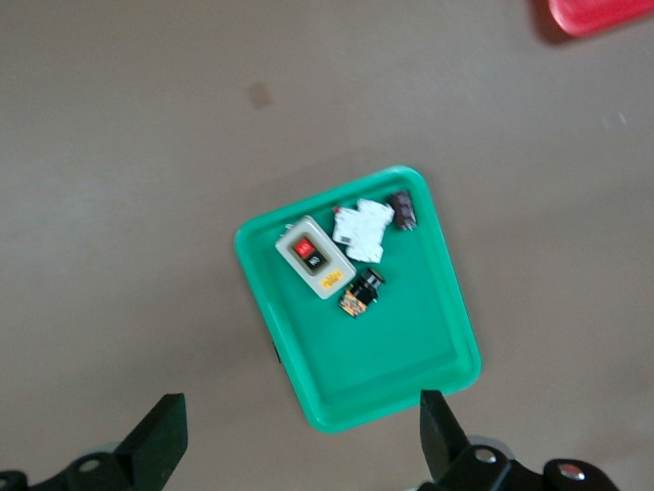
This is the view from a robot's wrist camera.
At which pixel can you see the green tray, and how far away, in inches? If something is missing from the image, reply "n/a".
(x=409, y=358), 23.1 in
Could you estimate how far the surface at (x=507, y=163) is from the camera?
21.1 in
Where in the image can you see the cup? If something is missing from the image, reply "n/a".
n/a
